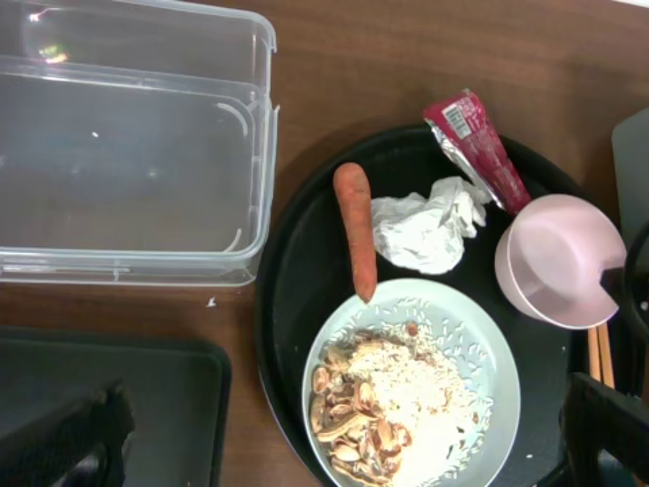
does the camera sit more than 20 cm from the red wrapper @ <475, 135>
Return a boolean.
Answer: True
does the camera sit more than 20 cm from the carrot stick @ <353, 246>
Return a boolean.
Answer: True
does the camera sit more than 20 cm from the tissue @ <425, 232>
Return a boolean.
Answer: True
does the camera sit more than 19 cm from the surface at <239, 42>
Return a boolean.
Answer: True
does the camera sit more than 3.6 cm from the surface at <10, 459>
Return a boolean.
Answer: True
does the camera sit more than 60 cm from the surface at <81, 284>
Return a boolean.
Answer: False
